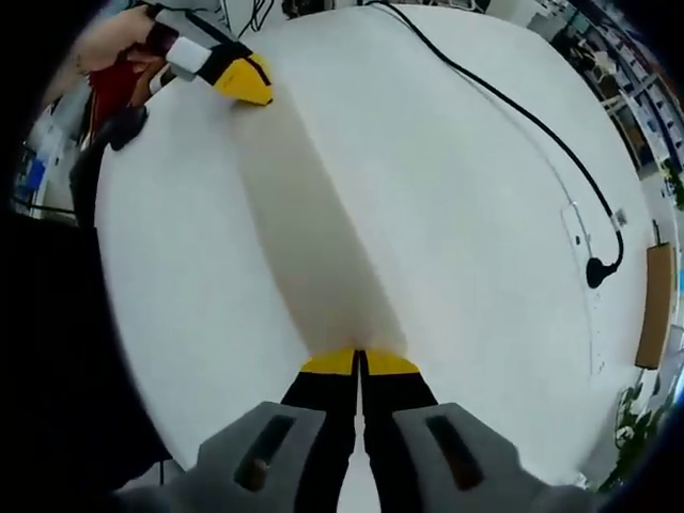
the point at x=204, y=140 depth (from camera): 173 mm.
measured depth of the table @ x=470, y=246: 161 mm.
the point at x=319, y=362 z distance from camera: 93 mm.
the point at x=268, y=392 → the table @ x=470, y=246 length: 198 mm.
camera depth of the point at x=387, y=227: 163 mm.
